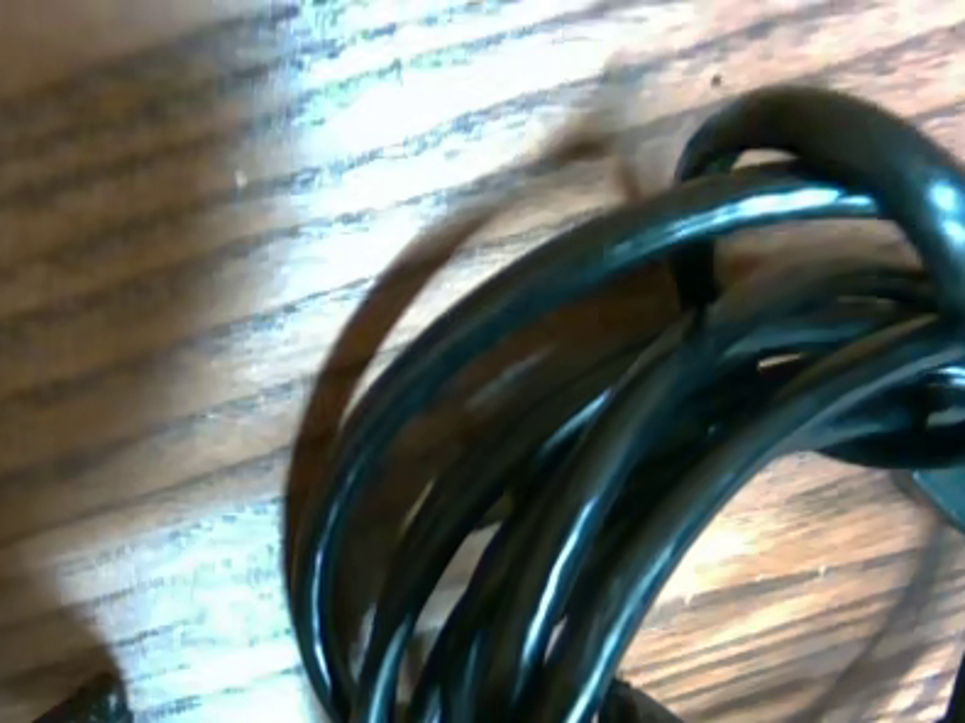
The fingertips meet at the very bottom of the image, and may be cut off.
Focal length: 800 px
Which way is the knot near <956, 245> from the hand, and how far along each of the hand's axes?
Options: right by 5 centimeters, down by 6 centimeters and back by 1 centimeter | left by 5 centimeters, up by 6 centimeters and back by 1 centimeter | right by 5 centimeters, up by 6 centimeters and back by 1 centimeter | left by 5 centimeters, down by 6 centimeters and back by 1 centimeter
right by 5 centimeters, up by 6 centimeters and back by 1 centimeter
